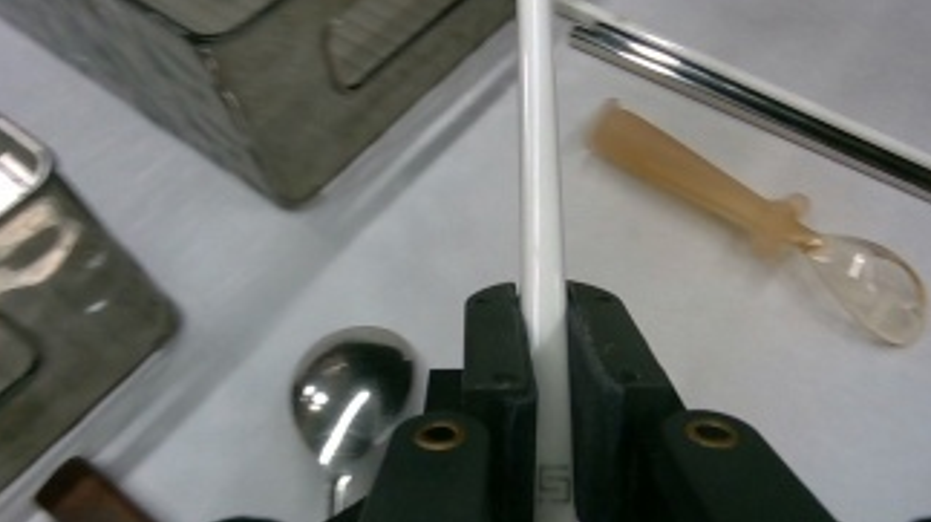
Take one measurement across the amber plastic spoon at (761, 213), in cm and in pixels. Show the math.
True size ≈ 12.7 cm
Edge pixels: (603, 110), (924, 320)
Apparent size = √((924 - 603)² + (320 - 110)²) = 384 px
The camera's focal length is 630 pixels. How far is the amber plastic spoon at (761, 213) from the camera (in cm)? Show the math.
Depth = focal length · true size / apparent size = 630 · 12.7 / 384 = 20.8 cm
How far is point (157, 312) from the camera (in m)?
0.196
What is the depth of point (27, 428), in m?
0.176
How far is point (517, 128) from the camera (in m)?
0.248
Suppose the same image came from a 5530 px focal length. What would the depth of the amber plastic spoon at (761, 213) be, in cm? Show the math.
Depth = focal length · true size / apparent size = 5530 · 12.7 / 384 = 182.9 cm
